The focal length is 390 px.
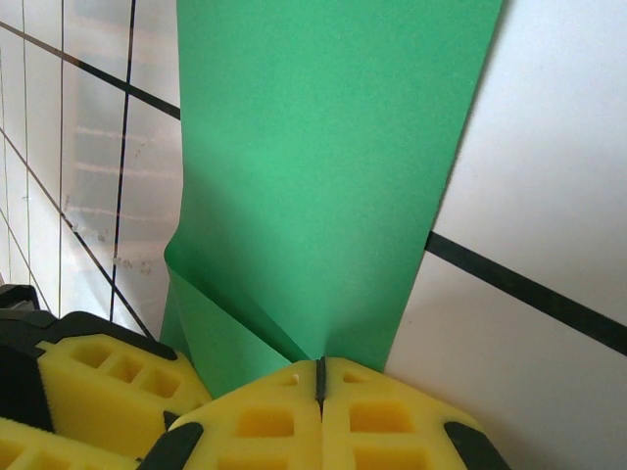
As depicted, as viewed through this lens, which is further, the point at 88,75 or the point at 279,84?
the point at 88,75

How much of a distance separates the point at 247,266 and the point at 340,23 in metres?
0.070

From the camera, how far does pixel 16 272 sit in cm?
41.3

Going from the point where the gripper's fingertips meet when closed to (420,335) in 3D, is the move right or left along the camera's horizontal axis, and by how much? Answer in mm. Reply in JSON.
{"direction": "right", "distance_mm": 20}

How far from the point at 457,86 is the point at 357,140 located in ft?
0.077

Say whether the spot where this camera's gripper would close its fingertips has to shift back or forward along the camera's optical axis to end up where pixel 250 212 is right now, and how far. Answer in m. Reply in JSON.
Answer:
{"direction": "forward", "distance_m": 0.021}

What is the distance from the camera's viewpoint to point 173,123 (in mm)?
141

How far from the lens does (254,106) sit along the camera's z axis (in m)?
0.108

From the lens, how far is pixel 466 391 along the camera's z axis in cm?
7.3

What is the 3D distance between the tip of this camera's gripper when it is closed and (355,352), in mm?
11

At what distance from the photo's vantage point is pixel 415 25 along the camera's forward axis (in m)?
0.073

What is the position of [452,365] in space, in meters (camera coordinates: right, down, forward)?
(0.027, 0.025, 0.075)

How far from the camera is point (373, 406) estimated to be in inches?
2.79

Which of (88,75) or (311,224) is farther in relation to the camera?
(88,75)

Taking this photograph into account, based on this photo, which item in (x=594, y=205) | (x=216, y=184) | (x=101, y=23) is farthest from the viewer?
(x=101, y=23)

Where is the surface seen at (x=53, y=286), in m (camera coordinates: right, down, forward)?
(-0.201, 0.037, 0.297)

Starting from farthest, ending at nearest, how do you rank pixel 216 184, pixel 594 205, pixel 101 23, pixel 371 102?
pixel 101 23, pixel 216 184, pixel 371 102, pixel 594 205

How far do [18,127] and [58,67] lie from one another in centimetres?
14.0

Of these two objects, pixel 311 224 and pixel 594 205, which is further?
pixel 311 224

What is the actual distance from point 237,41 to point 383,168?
63 mm

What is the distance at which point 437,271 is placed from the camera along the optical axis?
7.5cm

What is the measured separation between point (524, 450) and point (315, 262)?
0.186ft

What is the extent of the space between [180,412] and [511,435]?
0.288 ft

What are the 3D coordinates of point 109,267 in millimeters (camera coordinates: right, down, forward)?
(-108, 15, 205)

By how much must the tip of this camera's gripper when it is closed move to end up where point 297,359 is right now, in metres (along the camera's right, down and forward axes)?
(-0.006, -0.002, 0.012)

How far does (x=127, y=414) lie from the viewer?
0.112m

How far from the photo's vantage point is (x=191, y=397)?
0.391 feet
